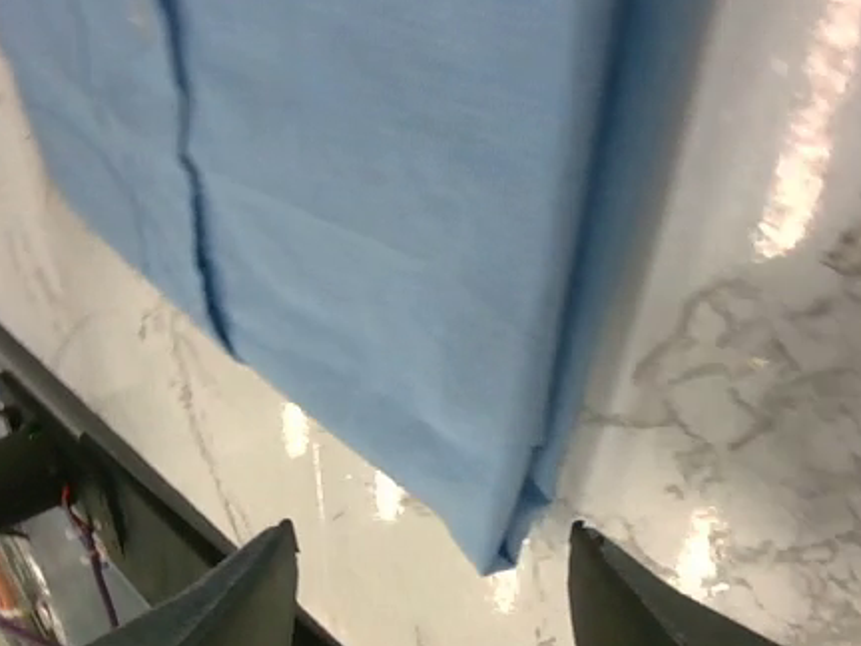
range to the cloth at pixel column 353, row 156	16.2 centimetres
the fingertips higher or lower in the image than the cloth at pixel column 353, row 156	lower
